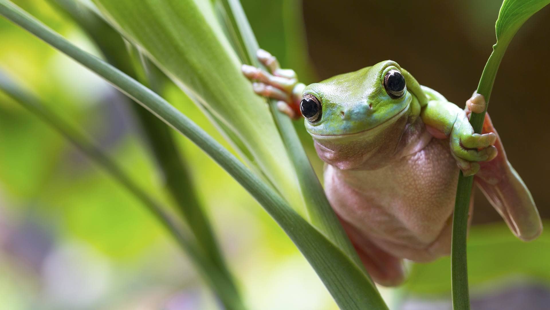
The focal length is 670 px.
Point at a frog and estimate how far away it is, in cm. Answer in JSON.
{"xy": [398, 159], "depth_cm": 18.5}
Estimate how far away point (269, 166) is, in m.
0.18
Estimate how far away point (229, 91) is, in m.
0.19
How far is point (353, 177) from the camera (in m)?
0.19
